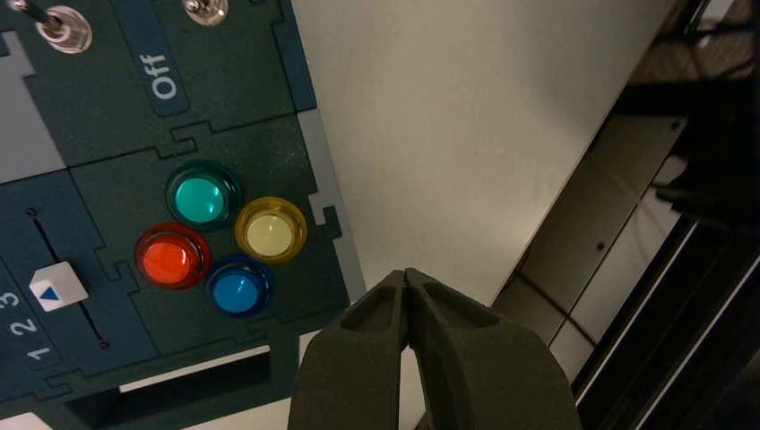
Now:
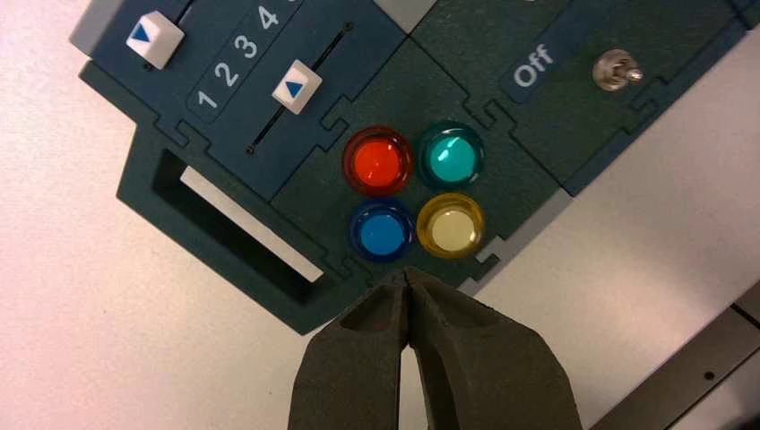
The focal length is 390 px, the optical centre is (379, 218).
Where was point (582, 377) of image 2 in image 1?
hidden
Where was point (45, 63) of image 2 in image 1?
out of view
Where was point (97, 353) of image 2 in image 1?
out of view
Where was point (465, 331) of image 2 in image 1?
on the gripper
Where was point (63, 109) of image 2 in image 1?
out of view
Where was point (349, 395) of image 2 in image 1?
on the gripper
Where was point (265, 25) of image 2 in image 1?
out of view
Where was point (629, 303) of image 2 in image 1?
hidden
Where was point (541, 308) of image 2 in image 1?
hidden
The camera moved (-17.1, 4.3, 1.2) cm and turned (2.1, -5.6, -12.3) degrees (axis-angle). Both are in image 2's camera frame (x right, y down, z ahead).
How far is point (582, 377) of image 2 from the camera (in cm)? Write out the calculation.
Same point in image 1: hidden, so can't triangulate
Depth: about 31.7 cm
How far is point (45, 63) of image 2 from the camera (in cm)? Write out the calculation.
Same point in image 1: out of view, so can't triangulate
Depth: about 24.9 cm
